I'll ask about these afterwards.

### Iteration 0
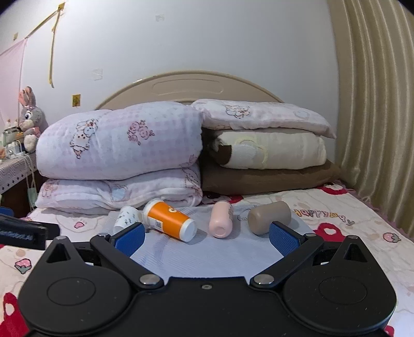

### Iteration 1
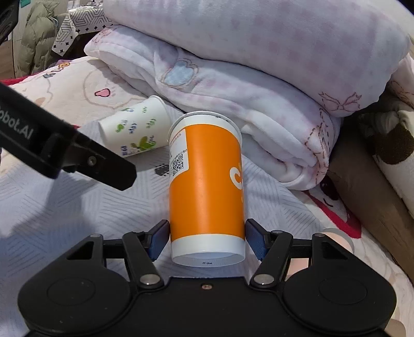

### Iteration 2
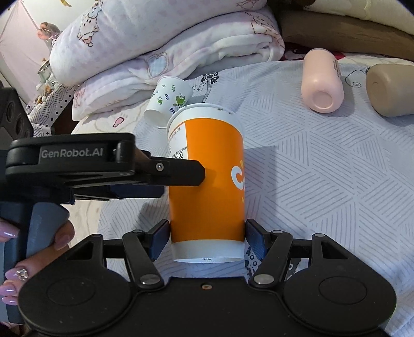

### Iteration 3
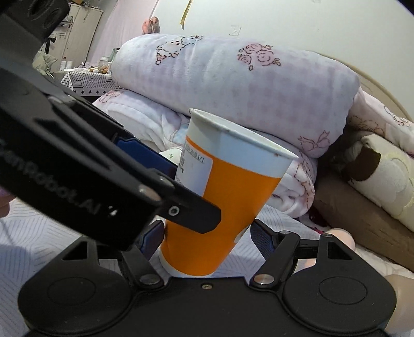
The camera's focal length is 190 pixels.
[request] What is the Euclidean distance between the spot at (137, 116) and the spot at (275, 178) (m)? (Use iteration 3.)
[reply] 0.402 metres
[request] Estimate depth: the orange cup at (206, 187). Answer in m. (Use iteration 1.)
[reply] 0.131 metres
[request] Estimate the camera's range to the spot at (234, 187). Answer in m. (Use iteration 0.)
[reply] 0.739 metres
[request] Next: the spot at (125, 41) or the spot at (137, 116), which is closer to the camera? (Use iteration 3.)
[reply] the spot at (137, 116)
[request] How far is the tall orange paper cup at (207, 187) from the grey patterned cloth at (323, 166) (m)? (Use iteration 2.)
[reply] 0.139 metres
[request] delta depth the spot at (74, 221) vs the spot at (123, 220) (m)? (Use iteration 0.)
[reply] 0.086 metres
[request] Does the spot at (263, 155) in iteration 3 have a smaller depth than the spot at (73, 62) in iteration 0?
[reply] yes
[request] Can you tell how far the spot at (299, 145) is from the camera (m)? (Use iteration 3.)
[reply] 0.339 metres
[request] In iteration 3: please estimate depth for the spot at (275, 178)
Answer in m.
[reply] 0.102 metres
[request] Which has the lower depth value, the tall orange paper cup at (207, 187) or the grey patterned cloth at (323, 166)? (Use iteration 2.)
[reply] the tall orange paper cup
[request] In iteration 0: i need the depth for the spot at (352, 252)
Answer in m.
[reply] 0.072 metres
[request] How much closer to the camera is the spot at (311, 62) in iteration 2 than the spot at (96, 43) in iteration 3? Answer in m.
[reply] 1.489 metres
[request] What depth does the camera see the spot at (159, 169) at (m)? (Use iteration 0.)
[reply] 0.619 metres
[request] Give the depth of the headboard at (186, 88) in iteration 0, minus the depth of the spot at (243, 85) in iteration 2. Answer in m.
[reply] 0.693 metres
